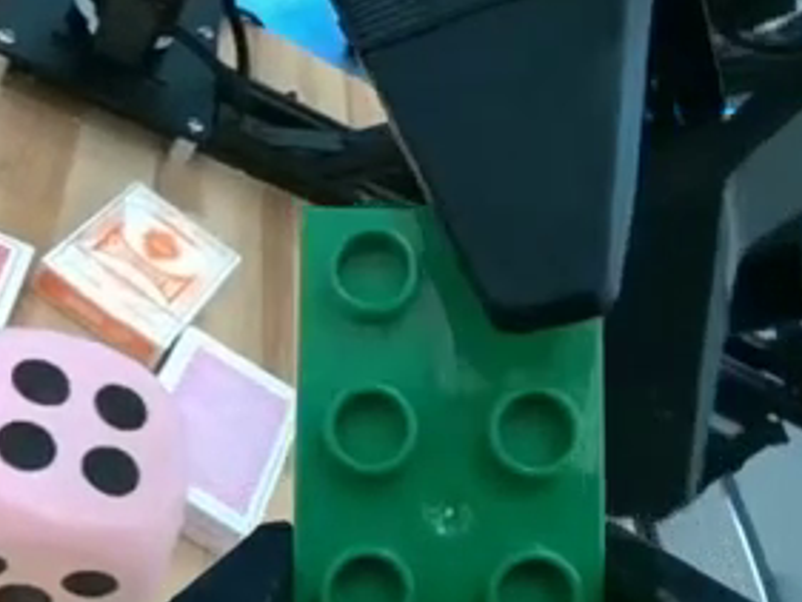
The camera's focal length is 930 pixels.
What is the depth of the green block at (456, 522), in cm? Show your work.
Real size ~ 3.1 cm
Edge pixels: (295, 522), (603, 522)
Size in the image = 603 - 295 = 308 px
Depth = focal length * real size / size in the image = 930 * 3.1 / 308 = 9.4 cm
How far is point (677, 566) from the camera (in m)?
0.091
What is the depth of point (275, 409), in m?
0.427
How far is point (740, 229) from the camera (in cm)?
14.4
